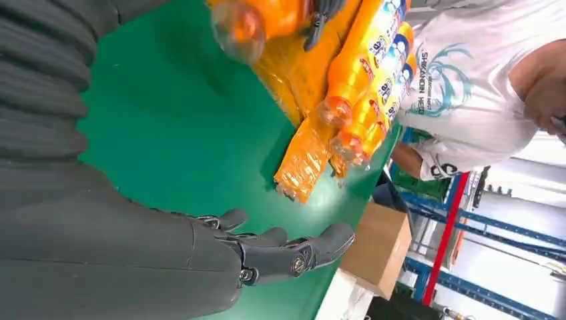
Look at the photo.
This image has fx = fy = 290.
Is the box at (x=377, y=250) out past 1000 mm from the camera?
no

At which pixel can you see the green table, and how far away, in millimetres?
(x=187, y=133), 330 mm

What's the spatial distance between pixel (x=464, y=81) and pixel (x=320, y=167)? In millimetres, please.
425 mm

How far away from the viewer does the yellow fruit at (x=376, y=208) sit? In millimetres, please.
not in the image

